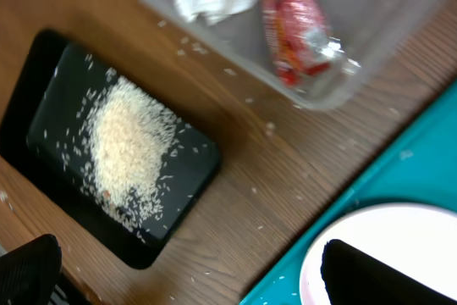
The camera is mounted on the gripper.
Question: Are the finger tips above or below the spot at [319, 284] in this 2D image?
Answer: In the 2D image, the finger tips are above the spot at [319, 284].

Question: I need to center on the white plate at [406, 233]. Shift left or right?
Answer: Horizontally, the white plate is offset from the gripper to the right.

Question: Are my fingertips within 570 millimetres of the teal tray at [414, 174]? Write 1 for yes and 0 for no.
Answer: 1

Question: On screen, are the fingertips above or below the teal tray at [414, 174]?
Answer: The fingertips appear below the teal tray at [414, 174] in the 2D image.

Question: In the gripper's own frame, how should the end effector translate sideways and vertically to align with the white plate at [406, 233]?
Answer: To center the white plate at [406, 233] on the tool axis, the gripper moves 207 millimetres right and 112 millimetres down.

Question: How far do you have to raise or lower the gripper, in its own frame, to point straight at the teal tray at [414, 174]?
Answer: The up/down move of the end effector in its own frame that lines it up with the teal tray at [414, 174] is 63 millimetres down.

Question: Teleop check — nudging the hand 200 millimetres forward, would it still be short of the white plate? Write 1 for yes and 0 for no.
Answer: 0

